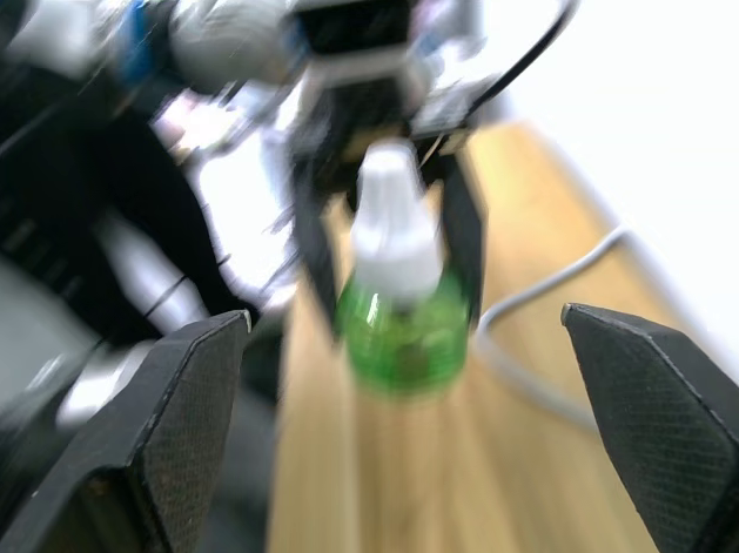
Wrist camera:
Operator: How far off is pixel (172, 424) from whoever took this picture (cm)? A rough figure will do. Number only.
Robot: 7
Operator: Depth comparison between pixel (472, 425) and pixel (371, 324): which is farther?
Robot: pixel (472, 425)
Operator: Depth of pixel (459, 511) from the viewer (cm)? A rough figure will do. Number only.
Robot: 26
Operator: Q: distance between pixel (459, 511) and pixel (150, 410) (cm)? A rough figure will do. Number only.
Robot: 24
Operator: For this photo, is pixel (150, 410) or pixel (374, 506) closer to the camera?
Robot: pixel (150, 410)
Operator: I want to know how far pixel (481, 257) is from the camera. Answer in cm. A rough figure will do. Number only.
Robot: 16
